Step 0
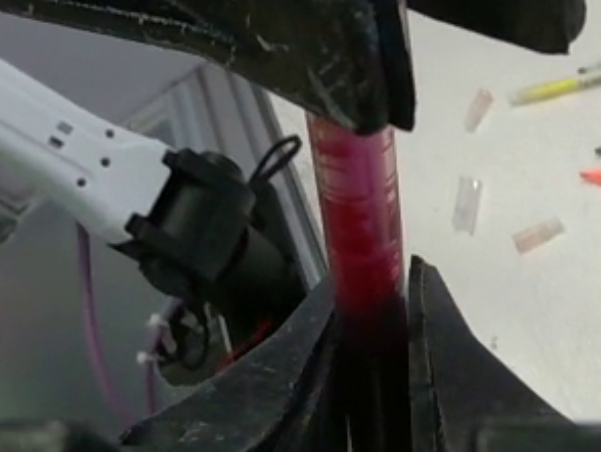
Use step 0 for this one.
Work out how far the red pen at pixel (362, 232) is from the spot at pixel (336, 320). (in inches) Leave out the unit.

0.8

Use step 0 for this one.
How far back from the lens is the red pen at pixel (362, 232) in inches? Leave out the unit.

3.9

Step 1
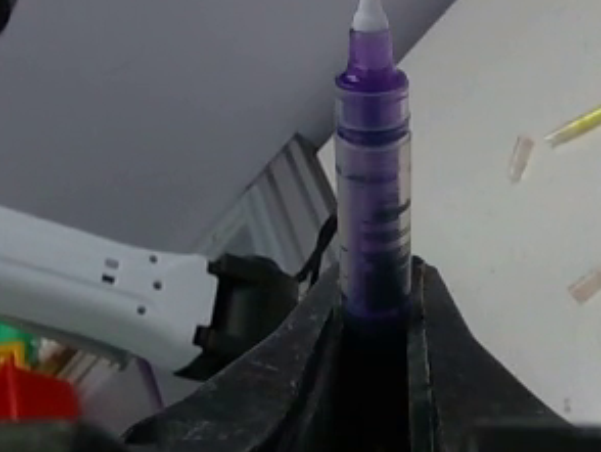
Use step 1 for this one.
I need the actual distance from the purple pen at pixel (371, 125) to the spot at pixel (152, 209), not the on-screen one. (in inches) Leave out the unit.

30.4

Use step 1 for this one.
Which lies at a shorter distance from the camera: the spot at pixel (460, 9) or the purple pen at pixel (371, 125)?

purple pen at pixel (371, 125)

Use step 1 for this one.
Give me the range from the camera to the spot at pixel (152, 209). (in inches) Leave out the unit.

33.5

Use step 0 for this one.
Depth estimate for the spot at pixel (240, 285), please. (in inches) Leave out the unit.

22.7

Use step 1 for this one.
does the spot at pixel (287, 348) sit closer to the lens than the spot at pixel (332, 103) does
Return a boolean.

True

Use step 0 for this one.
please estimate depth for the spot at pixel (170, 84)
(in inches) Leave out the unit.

33.2

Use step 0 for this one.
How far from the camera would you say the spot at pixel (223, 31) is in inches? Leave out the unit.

2.9

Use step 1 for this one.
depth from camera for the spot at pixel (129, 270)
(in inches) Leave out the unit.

19.9

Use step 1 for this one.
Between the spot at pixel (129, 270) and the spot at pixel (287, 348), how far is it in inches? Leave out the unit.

16.3

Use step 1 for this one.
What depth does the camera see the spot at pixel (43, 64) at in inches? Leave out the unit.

28.8

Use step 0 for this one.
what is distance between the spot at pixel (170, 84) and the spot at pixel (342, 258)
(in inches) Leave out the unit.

30.2

